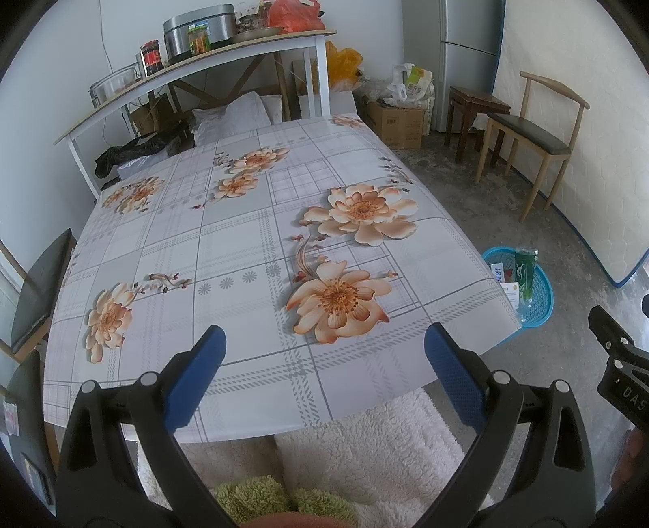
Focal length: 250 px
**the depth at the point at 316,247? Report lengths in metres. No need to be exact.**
About 0.26 metres

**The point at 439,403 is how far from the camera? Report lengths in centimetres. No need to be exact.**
About 53 centimetres

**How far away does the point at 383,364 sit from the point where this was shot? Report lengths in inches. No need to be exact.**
About 7 inches

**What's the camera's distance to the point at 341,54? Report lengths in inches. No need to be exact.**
About 53 inches

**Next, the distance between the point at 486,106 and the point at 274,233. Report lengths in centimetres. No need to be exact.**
About 142 centimetres

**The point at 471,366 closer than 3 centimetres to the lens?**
No

